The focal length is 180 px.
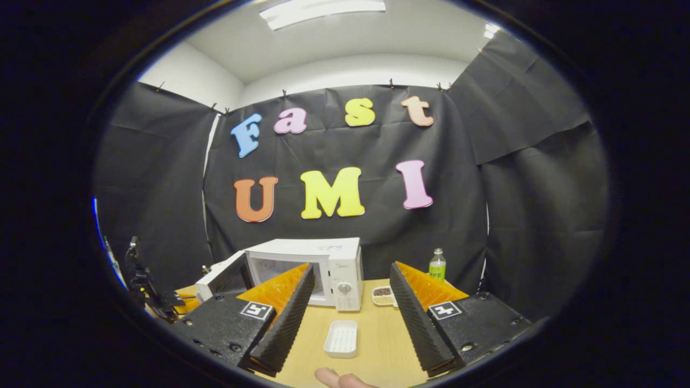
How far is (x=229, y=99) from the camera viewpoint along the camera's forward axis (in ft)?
4.003

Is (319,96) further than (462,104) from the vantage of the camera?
Yes

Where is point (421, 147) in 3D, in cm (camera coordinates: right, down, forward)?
(42.8, -32.8, 88.3)

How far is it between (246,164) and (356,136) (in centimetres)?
70.6

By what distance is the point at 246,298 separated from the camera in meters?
0.077

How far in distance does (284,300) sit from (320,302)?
1.777 ft

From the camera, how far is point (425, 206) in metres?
0.840

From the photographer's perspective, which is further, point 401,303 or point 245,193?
point 245,193

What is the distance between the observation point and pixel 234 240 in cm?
83.9

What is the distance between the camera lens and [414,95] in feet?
3.019

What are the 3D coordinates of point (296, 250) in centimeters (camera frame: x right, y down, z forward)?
(-18.1, 21.2, 56.8)

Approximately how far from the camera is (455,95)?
78.2cm

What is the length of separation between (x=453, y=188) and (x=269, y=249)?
95.4 cm

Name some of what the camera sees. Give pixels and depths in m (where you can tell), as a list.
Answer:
- green bottle (437,265): 0.497 m
- white box-shaped microwave oven (323,269): 0.503 m
- white rectangular tray (341,338)
- pale wooden table (377,345)

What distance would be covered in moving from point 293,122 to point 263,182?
477 millimetres

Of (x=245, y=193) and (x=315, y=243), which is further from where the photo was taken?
(x=245, y=193)

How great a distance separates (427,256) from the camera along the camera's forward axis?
2.657 ft

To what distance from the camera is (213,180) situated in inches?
33.90
